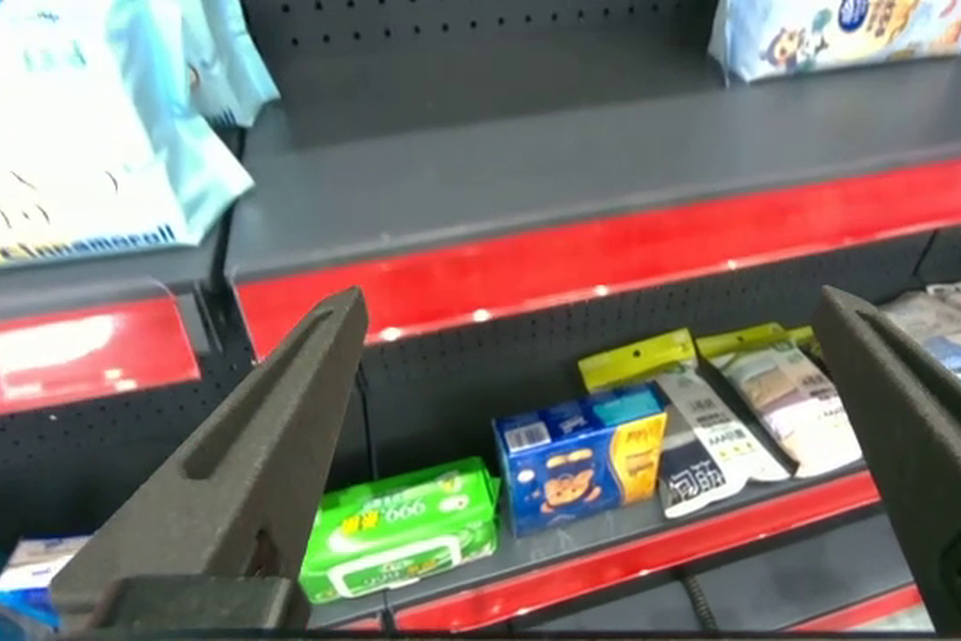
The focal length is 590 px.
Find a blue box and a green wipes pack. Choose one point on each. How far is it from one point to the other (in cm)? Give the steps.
Blue box: at (579, 447), depth ≈ 54.1 cm
Green wipes pack: at (401, 526), depth ≈ 52.1 cm
Difference in the image plane ≈ 17.2 cm
Depth difference = 54.1 - 52.1 = 2.0 cm
Total distance = √(difference in the image plane² + depth difference²) = √(17.2² + 2.0²) = 17.3 cm
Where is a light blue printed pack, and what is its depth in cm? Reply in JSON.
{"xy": [776, 36], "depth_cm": 42.6}
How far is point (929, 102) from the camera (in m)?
0.415
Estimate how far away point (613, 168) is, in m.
0.344
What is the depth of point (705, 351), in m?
0.791
